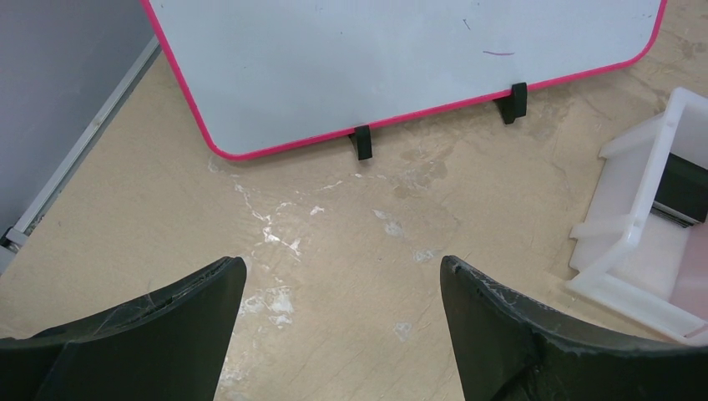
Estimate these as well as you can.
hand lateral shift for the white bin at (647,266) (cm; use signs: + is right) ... 28.2
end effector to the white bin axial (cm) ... 10.2
